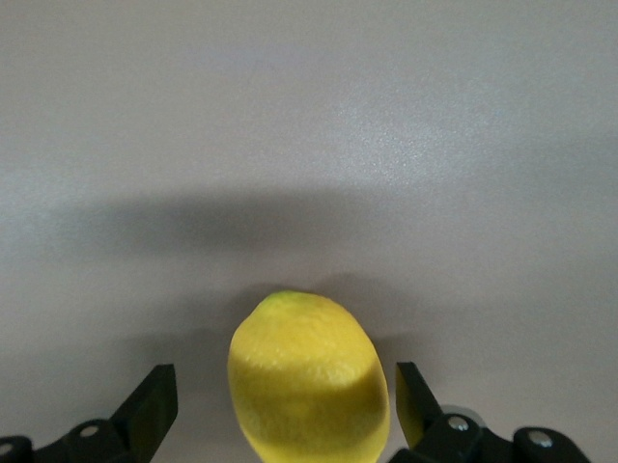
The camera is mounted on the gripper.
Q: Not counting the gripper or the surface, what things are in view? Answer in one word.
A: Lemon
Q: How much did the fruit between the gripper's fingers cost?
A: I can't tell its price from the photo.
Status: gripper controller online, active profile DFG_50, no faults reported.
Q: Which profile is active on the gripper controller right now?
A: DFG_50
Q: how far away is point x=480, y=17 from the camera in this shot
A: 16.9 cm
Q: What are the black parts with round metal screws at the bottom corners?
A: The gripper's fingers
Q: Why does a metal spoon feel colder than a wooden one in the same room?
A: Metal conducts heat away from your hand faster than wood does.
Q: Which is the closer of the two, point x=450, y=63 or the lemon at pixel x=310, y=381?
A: the lemon at pixel x=310, y=381
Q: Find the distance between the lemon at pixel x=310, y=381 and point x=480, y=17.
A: 17.5 cm
